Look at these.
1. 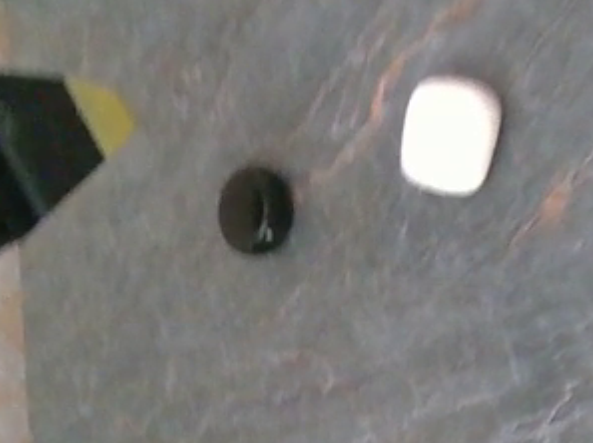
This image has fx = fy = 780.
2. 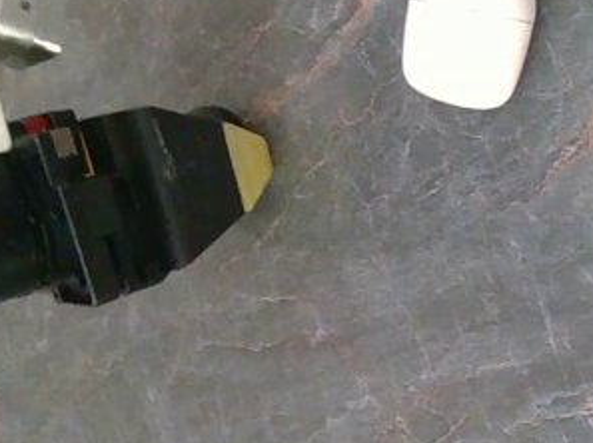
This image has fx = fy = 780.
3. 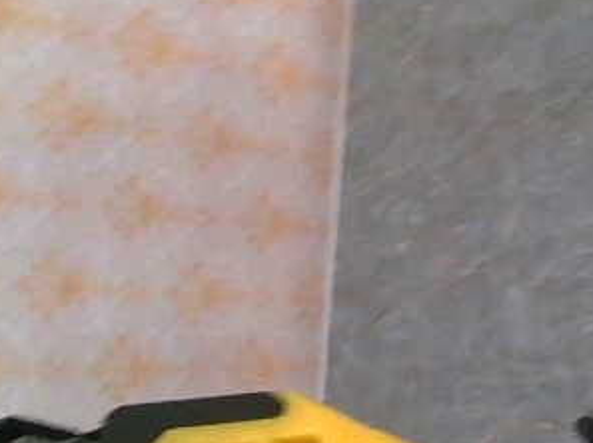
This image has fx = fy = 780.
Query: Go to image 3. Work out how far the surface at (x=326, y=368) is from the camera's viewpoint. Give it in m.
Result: Seen from the camera, the surface at (x=326, y=368) lies at a depth of 0.708 m.
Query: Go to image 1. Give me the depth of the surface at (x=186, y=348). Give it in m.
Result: Seen from the camera, the surface at (x=186, y=348) lies at a depth of 0.503 m.
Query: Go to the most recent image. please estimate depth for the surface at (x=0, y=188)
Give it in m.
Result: Measured from the camera, the surface at (x=0, y=188) is 0.689 m away.
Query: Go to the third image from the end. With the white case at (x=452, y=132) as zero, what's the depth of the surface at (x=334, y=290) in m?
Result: The surface at (x=334, y=290) is farther from the camera than the white case at (x=452, y=132) by 0.079 m.
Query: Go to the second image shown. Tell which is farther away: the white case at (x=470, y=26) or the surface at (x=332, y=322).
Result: Looking at the white case at (x=470, y=26) and the surface at (x=332, y=322), the one further back is the surface at (x=332, y=322).
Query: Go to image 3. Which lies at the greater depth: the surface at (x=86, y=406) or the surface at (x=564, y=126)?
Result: Comparing the surface at (x=564, y=126) and the surface at (x=86, y=406), the more distant object is the surface at (x=86, y=406).
